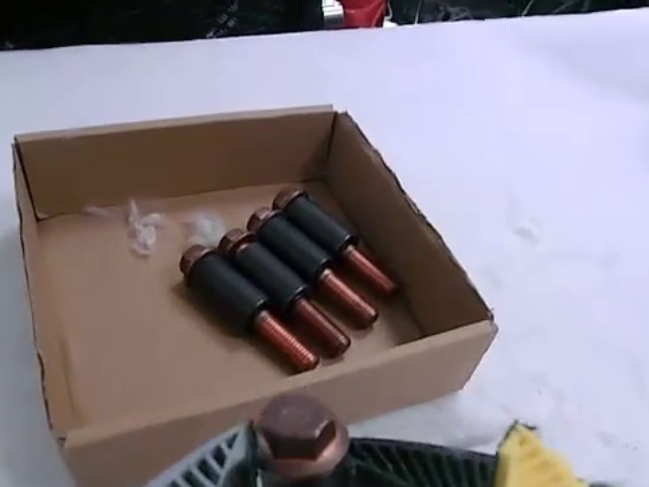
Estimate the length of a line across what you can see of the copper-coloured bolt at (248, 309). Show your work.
Physical size ≈ 1.8 cm
Opposite edges: (235, 325), (263, 294)
Size in pixels = √((263 - 235)² + (325 - 294)²) = 42 px
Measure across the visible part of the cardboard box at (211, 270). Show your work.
Physical size ≈ 16.3 cm
Opposite edges: (33, 325), (417, 209)
Size in pixels = √((417 - 33)² + (325 - 209)²) = 401 px
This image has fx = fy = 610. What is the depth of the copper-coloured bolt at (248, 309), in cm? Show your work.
Distance = focal length × physical size / size in pixels = 610 × 1.8 / 42 = 26.1 cm
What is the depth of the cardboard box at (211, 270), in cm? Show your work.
Distance = focal length × physical size / size in pixels = 610 × 16.3 / 401 = 24.8 cm
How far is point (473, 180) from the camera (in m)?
0.360
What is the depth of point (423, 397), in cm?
24.6
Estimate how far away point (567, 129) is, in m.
0.405
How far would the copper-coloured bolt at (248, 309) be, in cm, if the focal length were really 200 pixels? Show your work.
Distance = focal length × physical size / size in pixels = 200 × 1.8 / 42 = 8.6 cm
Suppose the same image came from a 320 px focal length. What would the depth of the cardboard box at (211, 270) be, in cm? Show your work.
Distance = focal length × physical size / size in pixels = 320 × 16.3 / 401 = 13.0 cm
